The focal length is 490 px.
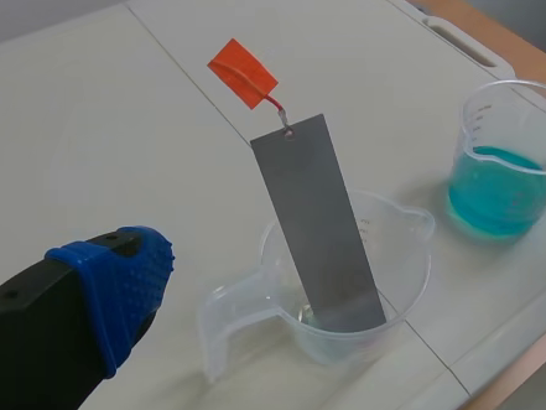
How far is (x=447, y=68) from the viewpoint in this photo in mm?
507

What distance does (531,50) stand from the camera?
2.860ft

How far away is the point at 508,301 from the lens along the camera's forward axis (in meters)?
0.34

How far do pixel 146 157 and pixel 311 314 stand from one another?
21.2 centimetres

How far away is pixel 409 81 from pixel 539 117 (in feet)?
0.53

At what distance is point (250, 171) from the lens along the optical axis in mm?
428

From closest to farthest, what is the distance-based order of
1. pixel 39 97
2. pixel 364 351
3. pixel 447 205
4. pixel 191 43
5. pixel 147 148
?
pixel 364 351 → pixel 447 205 → pixel 147 148 → pixel 39 97 → pixel 191 43

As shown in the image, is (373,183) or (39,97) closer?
(373,183)

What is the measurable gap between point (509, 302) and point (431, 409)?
0.329 ft

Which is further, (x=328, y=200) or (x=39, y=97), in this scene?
(x=39, y=97)

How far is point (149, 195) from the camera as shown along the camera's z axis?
414mm

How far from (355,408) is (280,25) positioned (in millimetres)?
425

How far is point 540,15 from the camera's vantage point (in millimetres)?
1264

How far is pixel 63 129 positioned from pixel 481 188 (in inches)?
14.40

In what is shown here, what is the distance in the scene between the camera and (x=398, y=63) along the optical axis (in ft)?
1.69

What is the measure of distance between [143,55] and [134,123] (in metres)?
0.10

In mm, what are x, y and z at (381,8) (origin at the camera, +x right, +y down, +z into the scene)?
(130, -234, 581)

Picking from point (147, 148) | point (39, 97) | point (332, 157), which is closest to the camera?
point (332, 157)

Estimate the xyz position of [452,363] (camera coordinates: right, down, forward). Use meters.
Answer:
(0.120, 0.106, 0.311)

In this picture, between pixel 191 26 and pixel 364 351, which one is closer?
pixel 364 351

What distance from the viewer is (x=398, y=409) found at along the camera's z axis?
29.5 cm

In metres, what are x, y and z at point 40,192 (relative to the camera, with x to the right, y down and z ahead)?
(-0.190, -0.009, 0.418)

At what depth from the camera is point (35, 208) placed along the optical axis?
40.8 cm
